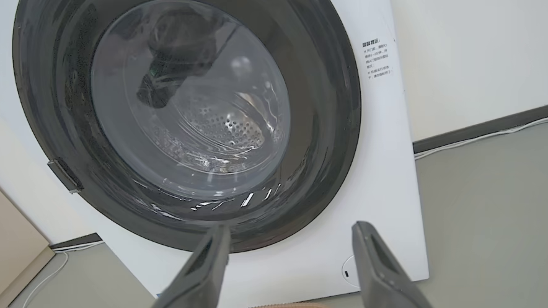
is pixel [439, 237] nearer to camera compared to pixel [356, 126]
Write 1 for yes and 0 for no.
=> 0
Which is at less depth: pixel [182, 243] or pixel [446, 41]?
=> pixel [182, 243]
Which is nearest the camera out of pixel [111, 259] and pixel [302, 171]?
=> pixel [302, 171]
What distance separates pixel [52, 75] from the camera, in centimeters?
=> 43.4
